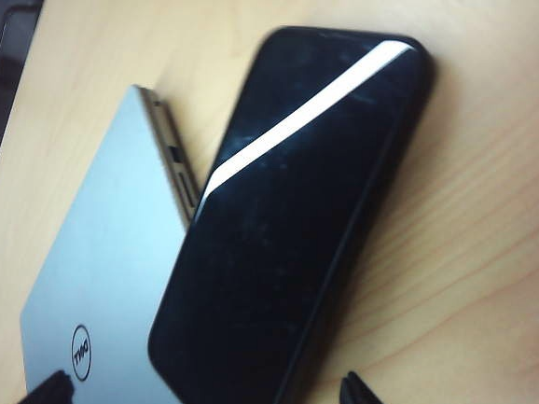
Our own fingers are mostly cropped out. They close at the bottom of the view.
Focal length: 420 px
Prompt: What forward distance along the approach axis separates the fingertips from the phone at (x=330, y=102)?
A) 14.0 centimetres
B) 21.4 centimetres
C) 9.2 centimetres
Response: C) 9.2 centimetres

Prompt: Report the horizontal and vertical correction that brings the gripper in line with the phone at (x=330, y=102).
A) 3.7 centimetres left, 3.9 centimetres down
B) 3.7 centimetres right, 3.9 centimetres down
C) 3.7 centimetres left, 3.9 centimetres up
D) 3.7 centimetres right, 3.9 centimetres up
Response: D) 3.7 centimetres right, 3.9 centimetres up

